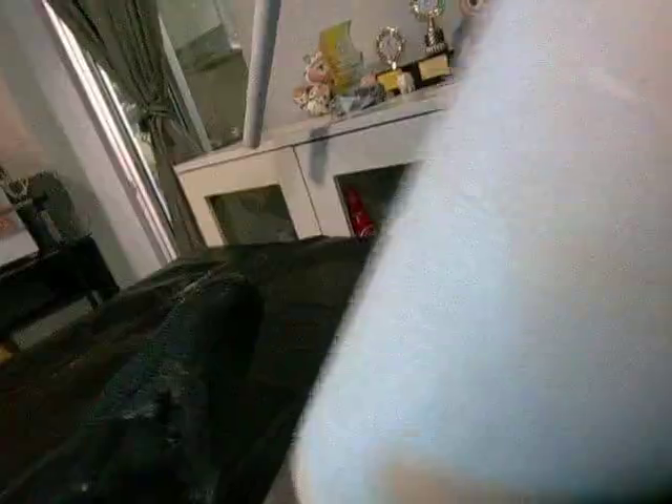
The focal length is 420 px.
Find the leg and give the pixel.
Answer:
(525, 293)

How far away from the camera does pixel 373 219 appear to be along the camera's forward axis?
664mm

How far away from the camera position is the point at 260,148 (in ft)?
2.255
